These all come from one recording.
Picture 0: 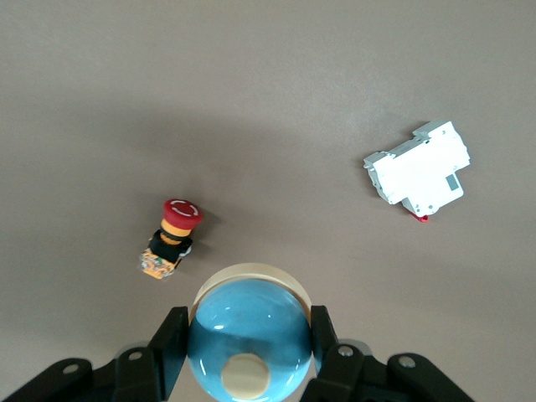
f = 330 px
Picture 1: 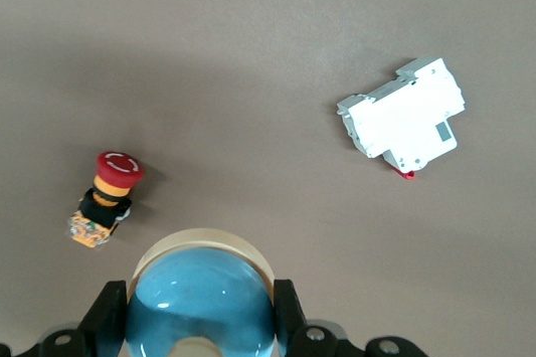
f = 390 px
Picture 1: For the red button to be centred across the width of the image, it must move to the right.
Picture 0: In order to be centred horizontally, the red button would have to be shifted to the right.
